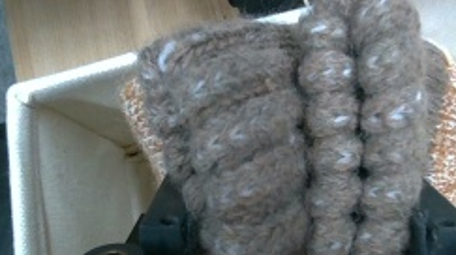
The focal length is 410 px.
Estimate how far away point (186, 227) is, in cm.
7.6
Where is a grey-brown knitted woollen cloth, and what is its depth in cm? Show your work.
Location: (288, 105)
Endpoints: (173, 179), (421, 179)
Size in pixels = 421 - 173 = 248 px
Physical size ≈ 4.8 cm
Distance from the camera = focal length * physical size / size in pixels = 410 * 4.8 / 248 = 7.9 cm
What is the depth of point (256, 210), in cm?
7.2
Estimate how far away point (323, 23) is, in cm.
7.6
